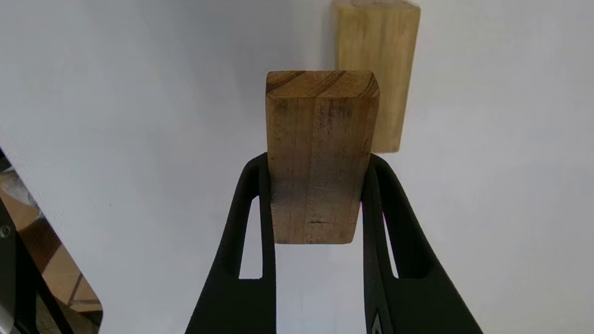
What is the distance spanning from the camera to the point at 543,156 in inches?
10.59

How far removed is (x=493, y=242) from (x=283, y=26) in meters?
0.247

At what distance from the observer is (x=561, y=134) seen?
0.259 meters

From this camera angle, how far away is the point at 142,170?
24.0cm

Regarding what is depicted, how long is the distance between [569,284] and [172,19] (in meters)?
0.408

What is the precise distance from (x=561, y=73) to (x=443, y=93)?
7.0cm

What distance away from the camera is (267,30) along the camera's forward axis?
0.667 ft

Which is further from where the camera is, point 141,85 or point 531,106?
point 531,106

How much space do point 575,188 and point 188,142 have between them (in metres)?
0.287

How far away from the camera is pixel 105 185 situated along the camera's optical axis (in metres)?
0.242

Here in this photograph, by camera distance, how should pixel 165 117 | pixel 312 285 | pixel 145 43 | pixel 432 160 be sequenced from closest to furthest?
pixel 145 43 → pixel 165 117 → pixel 432 160 → pixel 312 285

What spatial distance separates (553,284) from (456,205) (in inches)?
6.20

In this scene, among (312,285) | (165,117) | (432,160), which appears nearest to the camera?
(165,117)

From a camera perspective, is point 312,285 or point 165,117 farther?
point 312,285

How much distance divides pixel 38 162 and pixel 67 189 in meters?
0.028

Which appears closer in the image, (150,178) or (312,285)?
(150,178)

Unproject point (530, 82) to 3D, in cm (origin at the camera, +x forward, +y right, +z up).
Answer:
(23.5, 14.3, 5.2)

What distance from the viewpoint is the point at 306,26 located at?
20.4cm

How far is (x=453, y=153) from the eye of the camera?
26.2cm

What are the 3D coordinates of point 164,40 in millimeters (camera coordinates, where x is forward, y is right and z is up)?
(199, -75, 72)

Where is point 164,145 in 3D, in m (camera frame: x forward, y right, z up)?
(0.233, -0.089, 0.015)

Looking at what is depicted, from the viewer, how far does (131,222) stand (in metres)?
0.259

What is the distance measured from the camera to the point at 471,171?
0.890ft
